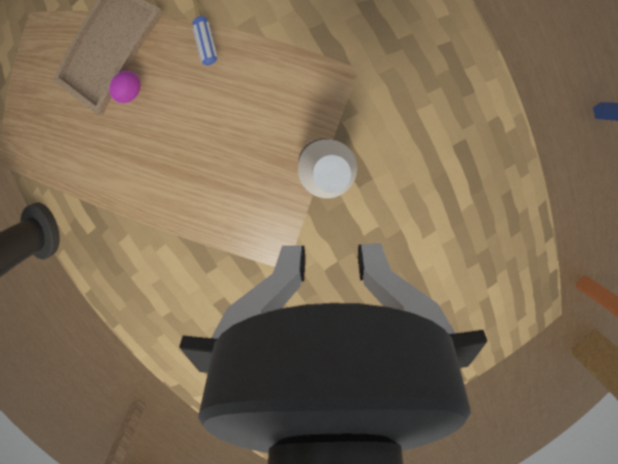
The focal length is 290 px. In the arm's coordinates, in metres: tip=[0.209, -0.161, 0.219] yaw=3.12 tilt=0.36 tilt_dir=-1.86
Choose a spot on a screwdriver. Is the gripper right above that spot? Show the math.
Screwdriver: pixel (203, 36)
Where the gripper would land: (315, 195)
Error right in the picture ≈ -0.118 m
Error up in the picture ≈ 0.177 m
Picture right, in the arm's axes = (cos(yaw), sin(yaw)) = (cos(3.12), sin(3.12)) = (-1.000, 0.022)
Picture up, in the arm's axes = (-sin(yaw), cos(yaw)) = (-0.022, -1.000)
Move = error right × picture right + error up × picture up = -0.118 × (-1.000, 0.022) + 0.177 × (-0.022, -1.000) = (0.114, -0.180) m
Goal = tip + move = (0.209, -0.161) + (0.114, -0.180) = (0.323, -0.341) m
Length of the move = √(0.114² + (-0.180)²) = 0.213 m
Lined up (within 0.02 m)? 0.213 ≥ 0.02, so no
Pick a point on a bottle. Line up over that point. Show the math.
Bottle: pixel (326, 167)
Where the gripper would land: (315, 195)
Error right in the picture ≈ 0.007 m
Error up in the picture ≈ 0.029 m
Picture right, in the arm's axes = (cos(yaw), sin(yaw)) = (cos(3.12), sin(3.12)) = (-1.000, 0.022)
Picture up, in the arm's axes = (-sin(yaw), cos(yaw)) = (-0.022, -1.000)
Move = error right × picture right + error up × picture up = 0.007 × (-1.000, 0.022) + 0.029 × (-0.022, -1.000) = (-0.008, -0.029) m
Goal = tip + move = (0.209, -0.161) + (-0.008, -0.029) = (0.201, -0.190) m
Length of the move = √((-0.008)² + (-0.029)²) = 0.030 m
Lined up before the move (within 0.02 m)? 0.030 ≥ 0.02, so no
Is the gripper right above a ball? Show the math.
Ball: pixel (124, 86)
Where the gripper would land: (315, 195)
Error right in the picture ≈ -0.209 m
Error up in the picture ≈ 0.132 m
Picture right, in the arm's axes = (cos(yaw), sin(yaw)) = (cos(3.12), sin(3.12)) = (-1.000, 0.022)
Picture up, in the arm's axes = (-sin(yaw), cos(yaw)) = (-0.022, -1.000)
Move = error right × picture right + error up × picture up = -0.209 × (-1.000, 0.022) + 0.132 × (-0.022, -1.000) = (0.206, -0.137) m
Goal = tip + move = (0.209, -0.161) + (0.206, -0.137) = (0.415, -0.298) m
Length of the move = √(0.206² + (-0.137)²) = 0.247 m
Lined up (within 0.02 m)? 0.247 ≥ 0.02, so no
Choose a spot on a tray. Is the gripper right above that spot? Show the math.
Tray: pixel (106, 45)
Where the gripper would land: (315, 195)
Error right in the picture ≈ -0.263 m
Error up in the picture ≈ 0.204 m
Picture right, in the arm's axes = (cos(yaw), sin(yaw)) = (cos(3.12), sin(3.12)) = (-1.000, 0.022)
Picture up, in the arm's axes = (-sin(yaw), cos(yaw)) = (-0.022, -1.000)
Move = error right × picture right + error up × picture up = -0.263 × (-1.000, 0.022) + 0.204 × (-0.022, -1.000) = (0.259, -0.210) m
Goal = tip + move = (0.209, -0.161) + (0.259, -0.210) = (0.468, -0.371) m
Length of the move = √(0.259² + (-0.210)²) = 0.333 m
Lined up (within 0.02 m)? 0.333 ≥ 0.02, so no
